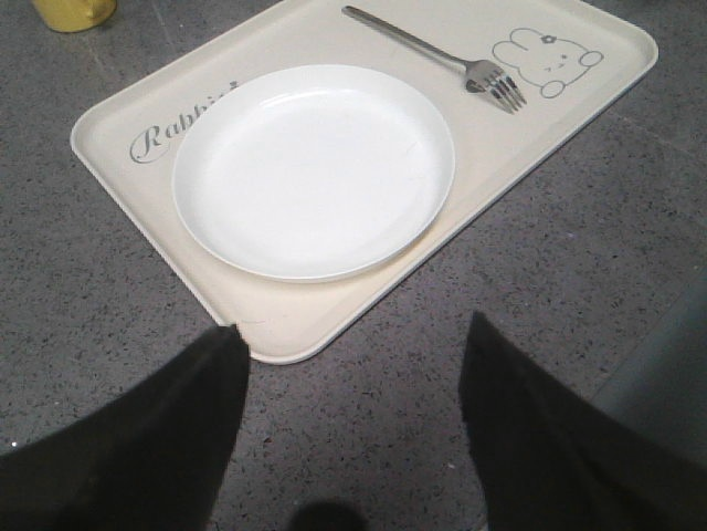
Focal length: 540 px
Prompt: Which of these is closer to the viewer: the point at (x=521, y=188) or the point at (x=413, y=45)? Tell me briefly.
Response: The closer one is the point at (x=521, y=188).

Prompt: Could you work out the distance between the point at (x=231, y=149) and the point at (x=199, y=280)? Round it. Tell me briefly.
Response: Roughly 11 centimetres in a straight line.

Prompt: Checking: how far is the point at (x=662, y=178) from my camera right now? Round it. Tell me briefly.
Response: I'd estimate 35 centimetres.

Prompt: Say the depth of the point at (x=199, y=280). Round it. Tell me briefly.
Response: It's 33 centimetres away.

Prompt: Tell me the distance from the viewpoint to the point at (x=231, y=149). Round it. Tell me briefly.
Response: The camera is 39 centimetres from the point at (x=231, y=149).

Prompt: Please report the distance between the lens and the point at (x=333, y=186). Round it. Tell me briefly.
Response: Looks like 36 centimetres.

